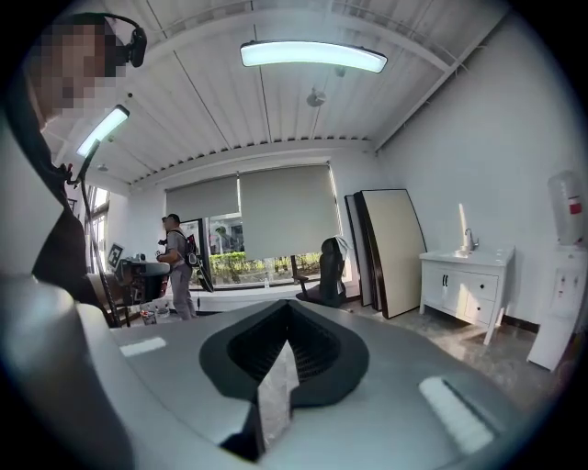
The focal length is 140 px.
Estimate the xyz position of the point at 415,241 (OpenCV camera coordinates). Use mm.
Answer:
(1916, 141, 1699)

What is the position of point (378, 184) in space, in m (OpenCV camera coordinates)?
(1.707, -0.937, 2.332)

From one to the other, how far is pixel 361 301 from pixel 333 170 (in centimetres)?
235.4

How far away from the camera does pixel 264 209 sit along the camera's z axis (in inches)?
98.12

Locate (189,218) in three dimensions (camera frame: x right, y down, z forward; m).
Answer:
(-2.078, -0.285, 2.512)

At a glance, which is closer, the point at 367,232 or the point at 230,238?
the point at 367,232

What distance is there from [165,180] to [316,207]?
3.295 m

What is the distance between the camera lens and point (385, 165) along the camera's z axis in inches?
90.07

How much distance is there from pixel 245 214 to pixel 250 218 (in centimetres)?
11.5

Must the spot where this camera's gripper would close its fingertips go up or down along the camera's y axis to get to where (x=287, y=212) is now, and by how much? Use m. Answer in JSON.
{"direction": "up", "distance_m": 0.419}

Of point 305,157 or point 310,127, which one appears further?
point 305,157

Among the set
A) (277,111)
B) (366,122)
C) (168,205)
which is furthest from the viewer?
(168,205)

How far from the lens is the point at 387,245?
1.712 metres

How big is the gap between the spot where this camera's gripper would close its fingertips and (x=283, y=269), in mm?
2503

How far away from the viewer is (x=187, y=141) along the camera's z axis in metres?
1.745

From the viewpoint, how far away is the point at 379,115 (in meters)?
1.607

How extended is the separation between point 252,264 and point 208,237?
42.07 inches

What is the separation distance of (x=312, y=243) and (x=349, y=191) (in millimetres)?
1159

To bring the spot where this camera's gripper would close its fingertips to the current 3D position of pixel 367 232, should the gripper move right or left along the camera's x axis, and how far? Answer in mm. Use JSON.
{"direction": "right", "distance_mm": 1175}

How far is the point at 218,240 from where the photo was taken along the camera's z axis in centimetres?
256.3

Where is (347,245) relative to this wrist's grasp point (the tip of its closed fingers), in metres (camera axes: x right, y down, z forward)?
(0.664, 0.094, 1.409)

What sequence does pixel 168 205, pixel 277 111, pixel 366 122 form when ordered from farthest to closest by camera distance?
pixel 168 205
pixel 366 122
pixel 277 111

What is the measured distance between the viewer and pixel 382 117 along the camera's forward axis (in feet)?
5.431

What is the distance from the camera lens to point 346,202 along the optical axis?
88.05 inches

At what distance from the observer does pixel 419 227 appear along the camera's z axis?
5.756 ft

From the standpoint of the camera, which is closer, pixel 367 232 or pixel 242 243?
pixel 367 232

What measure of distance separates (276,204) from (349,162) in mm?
1639
